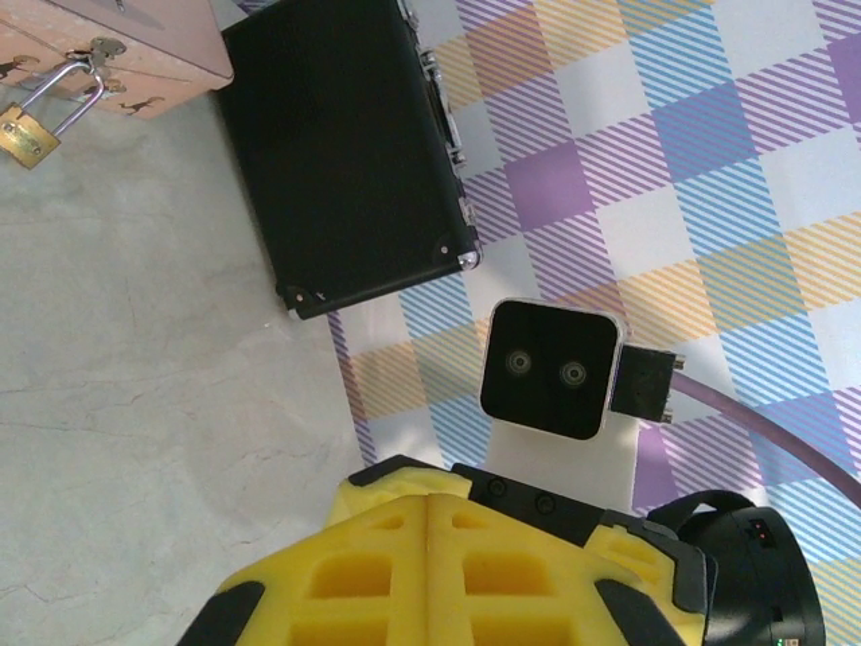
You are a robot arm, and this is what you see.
- end effector lateral offset to the padlock seen at (x=30, y=127): 23.4 cm to the left
- the padlock seen at (x=30, y=127) vertical offset from gripper line, tool frame: 4.2 cm up
